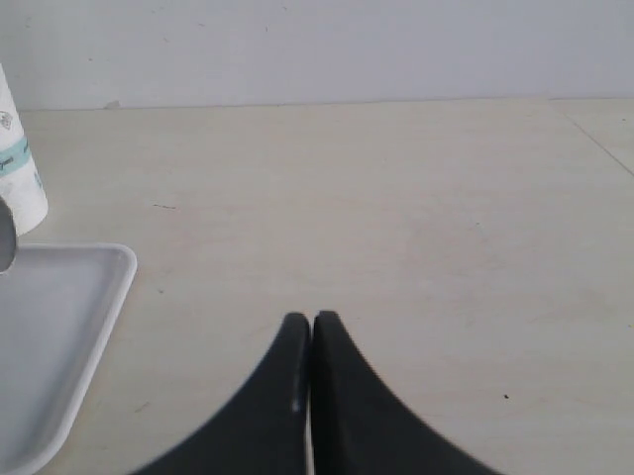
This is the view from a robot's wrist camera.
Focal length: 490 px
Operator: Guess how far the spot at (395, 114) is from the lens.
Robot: 61.2 cm
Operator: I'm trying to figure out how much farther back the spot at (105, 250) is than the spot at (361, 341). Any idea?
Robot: 7.2 cm
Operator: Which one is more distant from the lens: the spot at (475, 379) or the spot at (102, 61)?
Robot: The spot at (102, 61)
